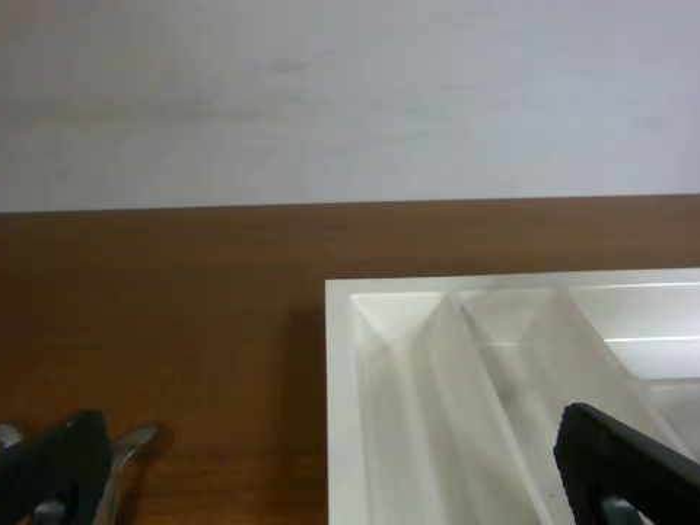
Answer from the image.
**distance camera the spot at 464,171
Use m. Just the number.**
0.600

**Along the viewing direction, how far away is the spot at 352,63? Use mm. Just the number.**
531

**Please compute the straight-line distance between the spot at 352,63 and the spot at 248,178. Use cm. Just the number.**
18.3

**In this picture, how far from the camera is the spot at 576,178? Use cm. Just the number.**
61.4

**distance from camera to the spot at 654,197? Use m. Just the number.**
0.627

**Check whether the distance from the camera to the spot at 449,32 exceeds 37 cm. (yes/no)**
Yes.

